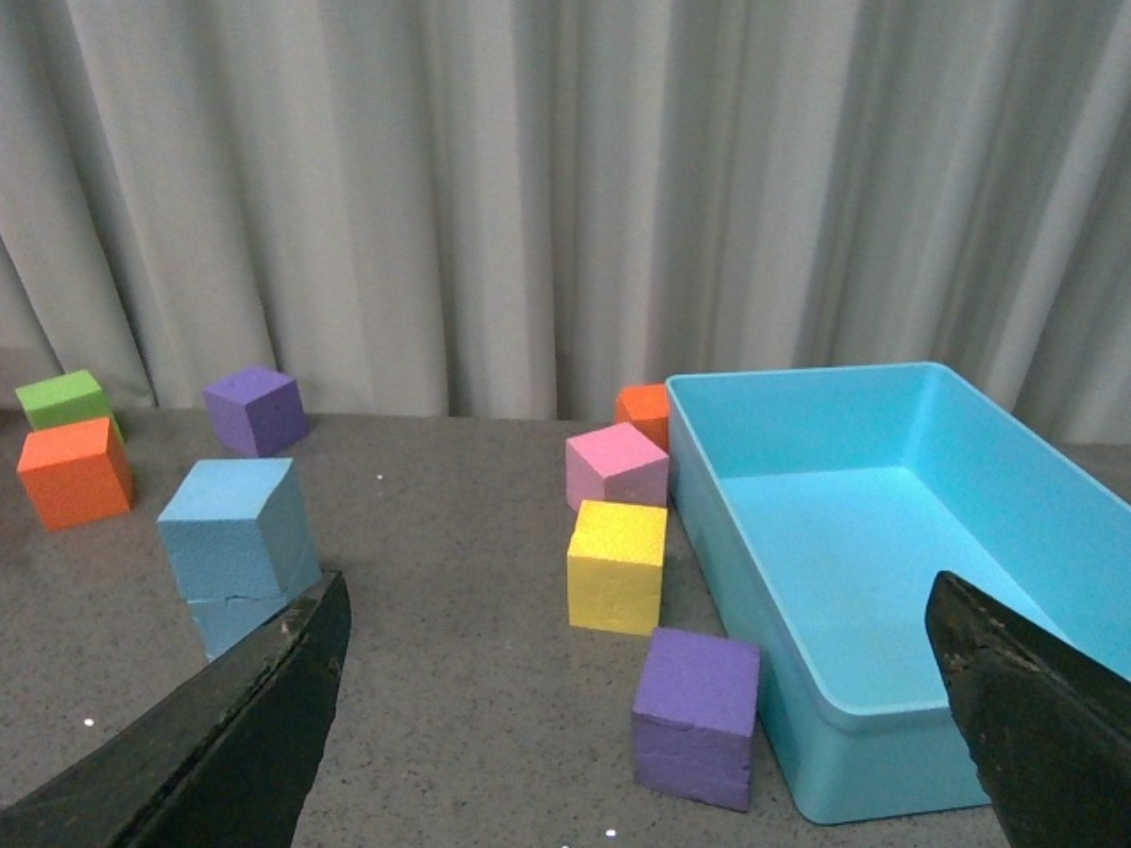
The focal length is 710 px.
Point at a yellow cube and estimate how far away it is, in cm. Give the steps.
Pixel: (614, 560)
Edge pixels: (609, 630), (620, 505)
Span in the image = sqrt((620 - 609)**2 + (630 - 505)**2) = 125 px
True span ~ 8.2 cm
Distance from the camera = focal length * true span / span in the image = 710 * 8.2 / 125 = 46.6 cm
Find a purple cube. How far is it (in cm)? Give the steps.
Pixel: (697, 696)
Edge pixels: (688, 797), (700, 635)
Span in the image = sqrt((700 - 688)**2 + (797 - 635)**2) = 162 px
True span ~ 8.1 cm
Distance from the camera = focal length * true span / span in the image = 710 * 8.1 / 162 = 35.5 cm
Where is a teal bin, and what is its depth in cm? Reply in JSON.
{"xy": [831, 486], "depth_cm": 61.0}
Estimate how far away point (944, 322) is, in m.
0.66
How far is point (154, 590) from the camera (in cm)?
50.2
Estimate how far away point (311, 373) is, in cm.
72.6
